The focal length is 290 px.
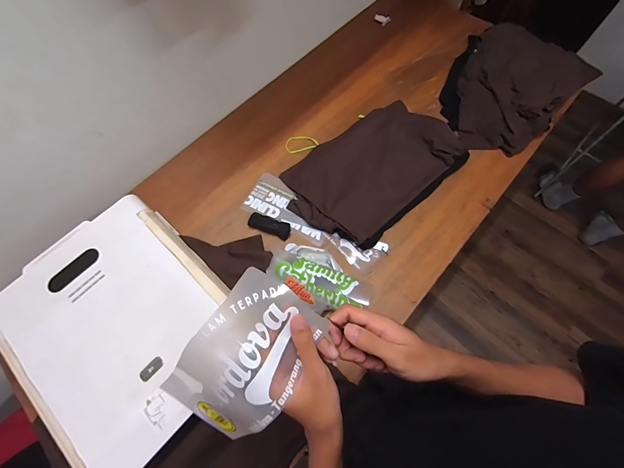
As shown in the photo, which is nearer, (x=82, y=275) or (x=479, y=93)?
(x=82, y=275)

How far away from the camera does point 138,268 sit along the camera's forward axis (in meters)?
0.659

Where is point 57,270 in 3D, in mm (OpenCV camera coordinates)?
(-581, 83, 663)

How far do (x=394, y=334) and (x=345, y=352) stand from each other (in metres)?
0.058

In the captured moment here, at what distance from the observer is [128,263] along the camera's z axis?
2.184ft

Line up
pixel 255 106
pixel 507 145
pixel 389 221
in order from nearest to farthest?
pixel 389 221, pixel 507 145, pixel 255 106

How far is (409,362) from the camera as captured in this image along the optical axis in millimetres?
295

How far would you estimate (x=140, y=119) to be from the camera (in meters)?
0.919

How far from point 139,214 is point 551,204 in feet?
7.133

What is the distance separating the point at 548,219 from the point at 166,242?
2.085 meters

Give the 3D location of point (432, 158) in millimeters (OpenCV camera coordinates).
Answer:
(387, -243, 931)

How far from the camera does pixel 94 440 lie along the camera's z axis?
527 mm

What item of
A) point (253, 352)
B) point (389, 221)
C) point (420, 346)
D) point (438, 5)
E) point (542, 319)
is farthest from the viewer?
point (542, 319)

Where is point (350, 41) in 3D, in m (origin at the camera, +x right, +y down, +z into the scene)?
(0.155, -0.779, 1.176)

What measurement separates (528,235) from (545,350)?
63.2cm

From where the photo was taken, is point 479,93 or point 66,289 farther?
point 479,93

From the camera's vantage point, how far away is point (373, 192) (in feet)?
2.860

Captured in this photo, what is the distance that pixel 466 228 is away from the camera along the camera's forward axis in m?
0.863

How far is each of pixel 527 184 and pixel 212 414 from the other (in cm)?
210.3

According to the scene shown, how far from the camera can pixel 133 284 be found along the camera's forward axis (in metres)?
0.647

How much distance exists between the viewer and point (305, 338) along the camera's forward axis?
0.939 feet

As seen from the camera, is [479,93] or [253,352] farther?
[479,93]

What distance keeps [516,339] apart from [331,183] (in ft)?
4.459
